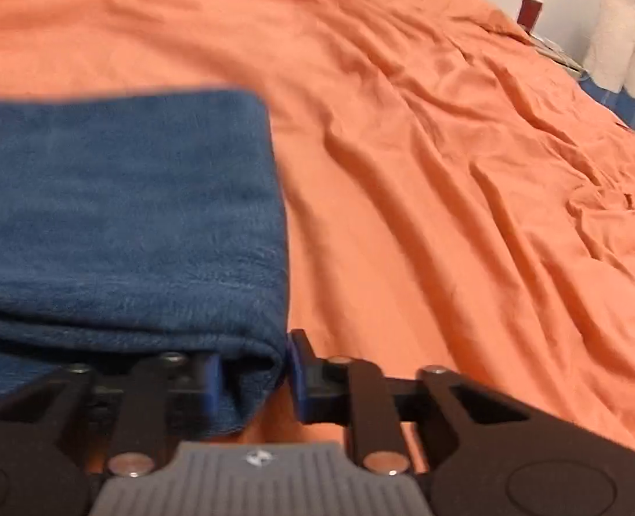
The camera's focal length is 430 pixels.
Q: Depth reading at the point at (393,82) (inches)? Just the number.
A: 14.5
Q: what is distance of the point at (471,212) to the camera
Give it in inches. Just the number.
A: 9.7
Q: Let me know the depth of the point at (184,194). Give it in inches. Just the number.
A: 7.8
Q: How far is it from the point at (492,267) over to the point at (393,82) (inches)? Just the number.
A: 8.6
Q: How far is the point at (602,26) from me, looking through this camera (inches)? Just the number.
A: 48.2
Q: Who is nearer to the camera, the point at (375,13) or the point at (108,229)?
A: point at (108,229)
